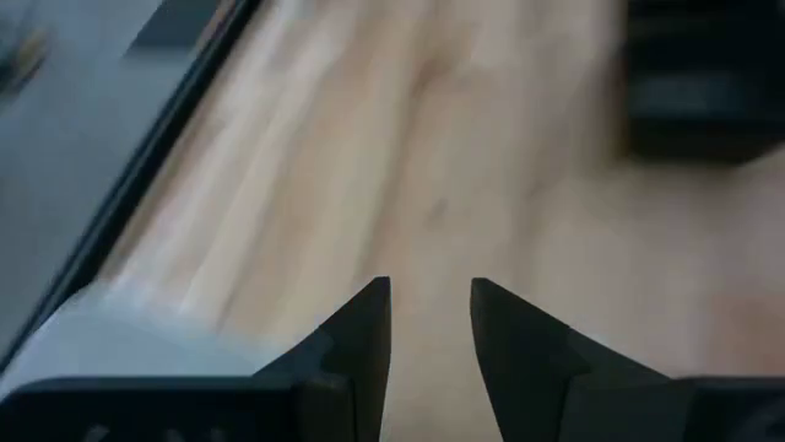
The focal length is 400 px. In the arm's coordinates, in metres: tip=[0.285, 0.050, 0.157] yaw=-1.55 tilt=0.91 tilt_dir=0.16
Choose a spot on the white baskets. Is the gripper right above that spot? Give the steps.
White baskets: pixel (111, 332)
Where the gripper would land: (460, 395)
Error right in the image ≈ -0.288 m
Error up in the image ≈ 0.056 m
Image right, in the arm's axes = (cos(yaw), sin(yaw)) = (cos(-1.55), sin(-1.55)) = (0.021, -1.000)
Image up, in the arm's axes = (-sin(yaw), cos(yaw)) = (1.000, 0.021)
Move = error right × image right + error up × image up = -0.288 × (0.021, -1.000) + 0.056 × (1.000, 0.021) = (0.050, 0.289) m
Goal = tip + move = (0.285, 0.050) + (0.050, 0.289) = (0.335, 0.339) m
Length of the move = √(0.050² + 0.289²) = 0.293 m
Lined up (within 0.02 m)? 0.293 ≥ 0.02, so no
